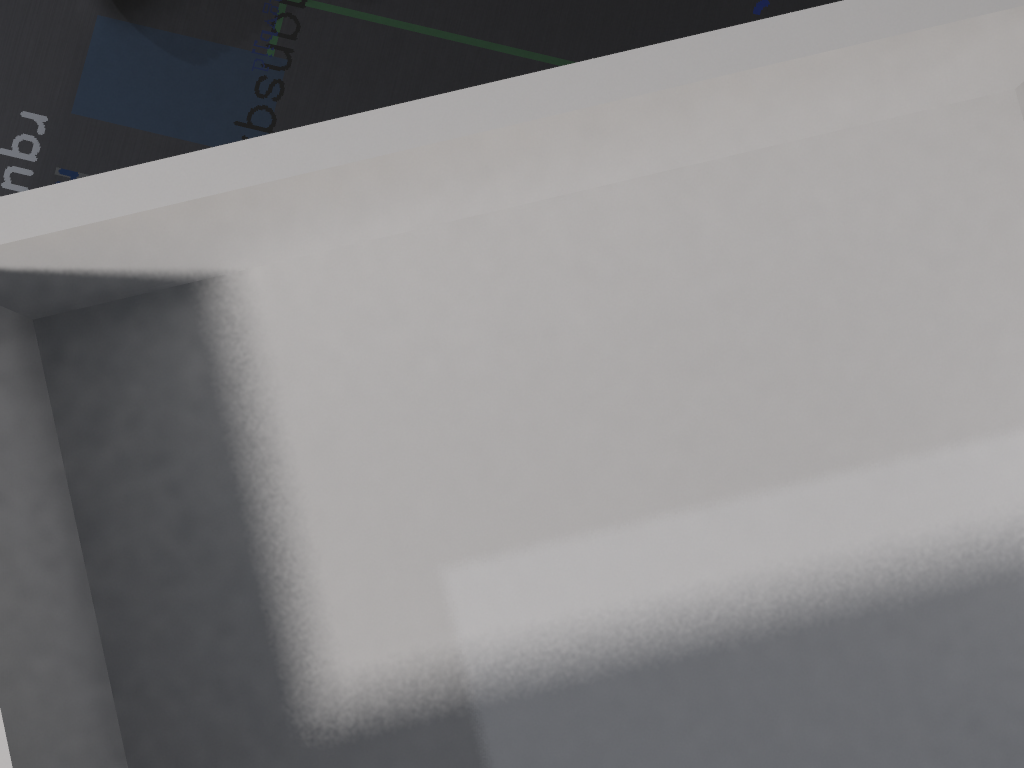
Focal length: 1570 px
Now find how far the spot at (790, 378) is from the spot at (757, 692). I need it in centimeters. A rough figure will do.
6

Now find how far the spot at (512, 679) is from the spot at (618, 386). I need it in centimeters. A rough figure will do.
6

Now find how far the spot at (973, 312) is from the spot at (587, 526). I need it in centimeters. A rough figure will do.
9

please estimate depth for the spot at (618, 386)
I need it in centimeters. A rough figure will do.
32

What's the z-distance of the spot at (757, 692) from the camera? I need it in centimeters. A rough figure will do.
32

Depth estimate for the spot at (790, 378), please. I need it in centimeters. A rough figure will do.
32

